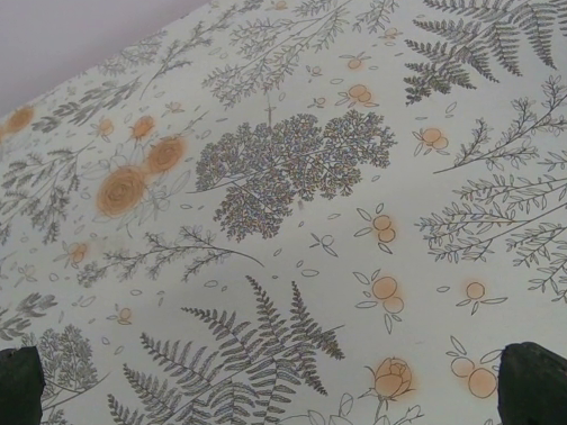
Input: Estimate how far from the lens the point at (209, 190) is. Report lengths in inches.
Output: The depth is 12.5 in.
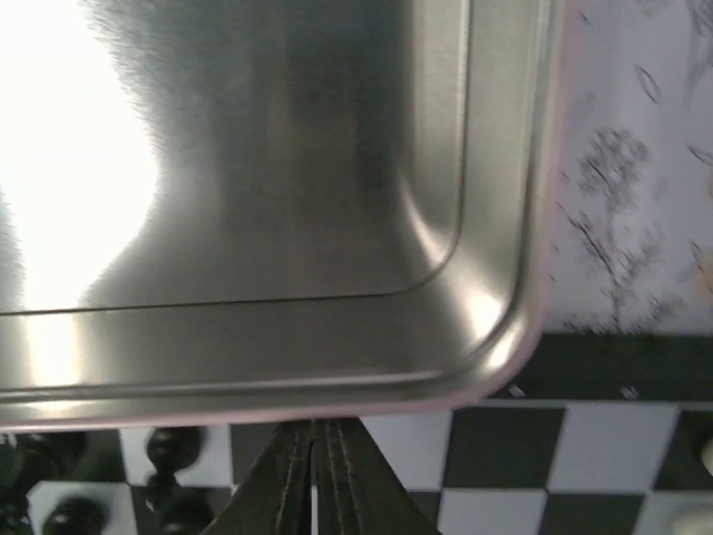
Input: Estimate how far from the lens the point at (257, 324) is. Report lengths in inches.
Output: The depth is 5.0 in.
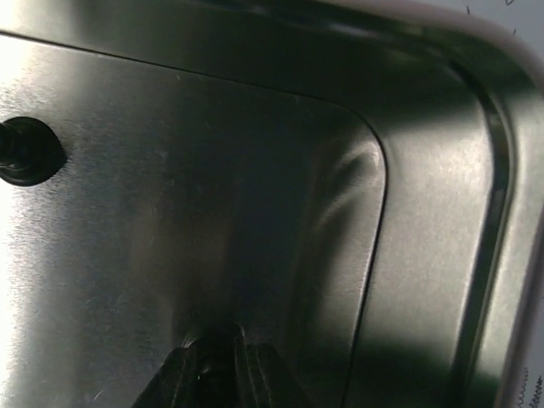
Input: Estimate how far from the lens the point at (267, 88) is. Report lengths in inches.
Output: The depth is 4.3 in.
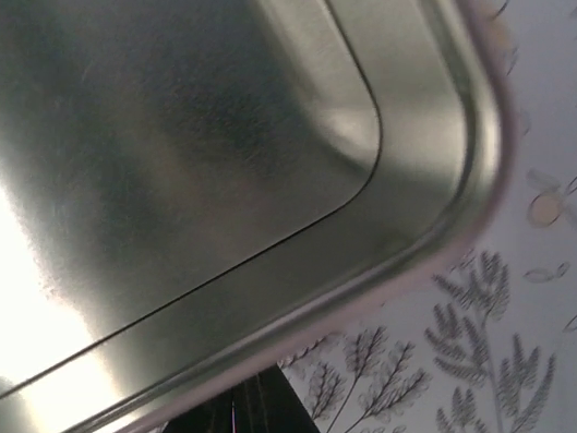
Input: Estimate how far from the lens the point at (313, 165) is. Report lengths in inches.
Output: The depth is 4.7 in.
